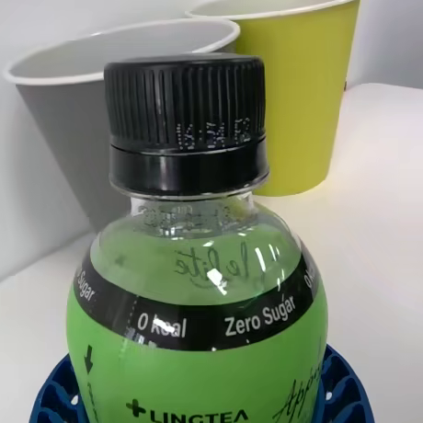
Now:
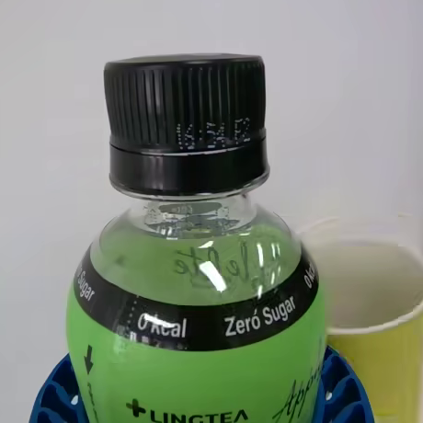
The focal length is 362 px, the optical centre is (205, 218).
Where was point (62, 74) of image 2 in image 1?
out of view
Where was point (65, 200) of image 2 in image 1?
out of view
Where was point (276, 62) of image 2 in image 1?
out of view
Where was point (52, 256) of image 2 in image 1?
out of view
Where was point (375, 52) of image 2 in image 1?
out of view
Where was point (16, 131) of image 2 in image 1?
out of view
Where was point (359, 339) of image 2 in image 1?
[273, 30]
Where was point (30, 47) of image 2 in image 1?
out of view
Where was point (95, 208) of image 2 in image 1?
out of view
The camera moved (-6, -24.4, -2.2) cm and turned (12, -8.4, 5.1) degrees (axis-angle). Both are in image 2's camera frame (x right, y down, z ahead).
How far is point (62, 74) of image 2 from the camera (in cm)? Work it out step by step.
In image 1: out of view, so can't triangulate
Estimated depth: about 45.5 cm
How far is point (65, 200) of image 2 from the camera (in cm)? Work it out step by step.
In image 1: out of view, so can't triangulate
Estimated depth: about 49.0 cm
